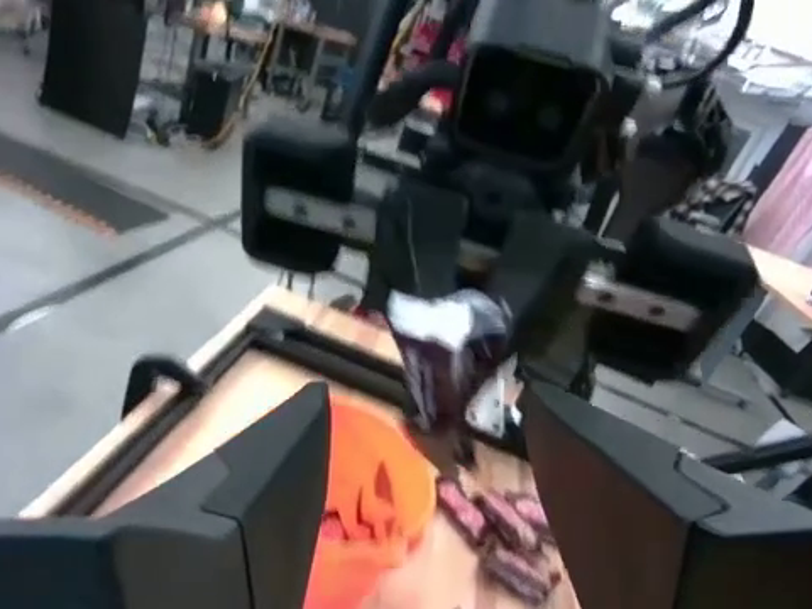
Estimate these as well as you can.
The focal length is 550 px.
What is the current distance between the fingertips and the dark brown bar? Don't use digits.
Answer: four centimetres
